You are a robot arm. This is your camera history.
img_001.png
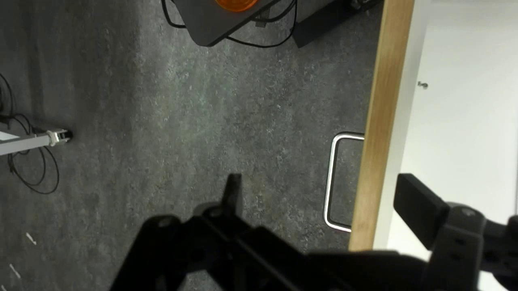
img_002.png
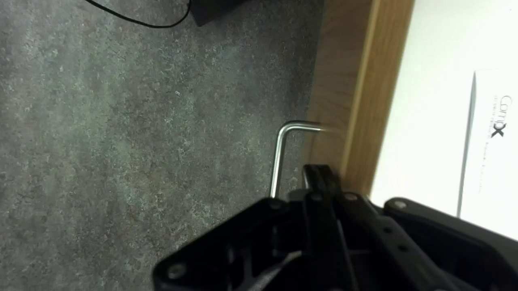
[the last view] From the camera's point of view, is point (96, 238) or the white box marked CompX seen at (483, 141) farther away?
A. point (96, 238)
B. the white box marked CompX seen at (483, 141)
A. point (96, 238)
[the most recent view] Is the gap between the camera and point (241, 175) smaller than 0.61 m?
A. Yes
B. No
B. No
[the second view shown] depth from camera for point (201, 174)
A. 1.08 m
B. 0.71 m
A. 1.08 m
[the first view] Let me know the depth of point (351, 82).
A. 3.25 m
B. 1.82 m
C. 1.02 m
C. 1.02 m
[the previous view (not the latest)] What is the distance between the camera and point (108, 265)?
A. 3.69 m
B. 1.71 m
B. 1.71 m
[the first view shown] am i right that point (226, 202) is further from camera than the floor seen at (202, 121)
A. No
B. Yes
A. No
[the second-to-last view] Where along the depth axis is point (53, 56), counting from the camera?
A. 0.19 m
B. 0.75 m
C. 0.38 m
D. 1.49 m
D. 1.49 m
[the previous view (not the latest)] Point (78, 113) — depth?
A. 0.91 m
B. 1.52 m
B. 1.52 m
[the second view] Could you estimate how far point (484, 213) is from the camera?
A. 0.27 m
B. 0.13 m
A. 0.27 m
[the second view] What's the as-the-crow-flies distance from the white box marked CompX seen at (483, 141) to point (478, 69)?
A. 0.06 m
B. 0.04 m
A. 0.06 m
